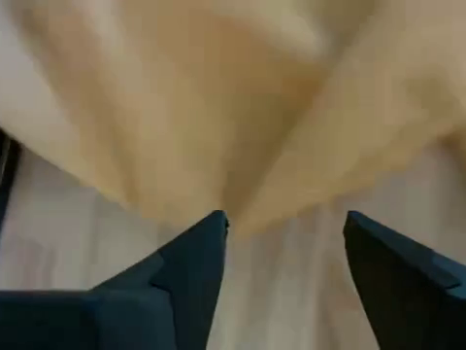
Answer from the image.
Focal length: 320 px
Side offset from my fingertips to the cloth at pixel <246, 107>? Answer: Roughly 2.2 centimeters to the left for the cloth at pixel <246, 107>.
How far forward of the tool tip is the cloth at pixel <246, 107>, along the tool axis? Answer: 8.5 centimeters.
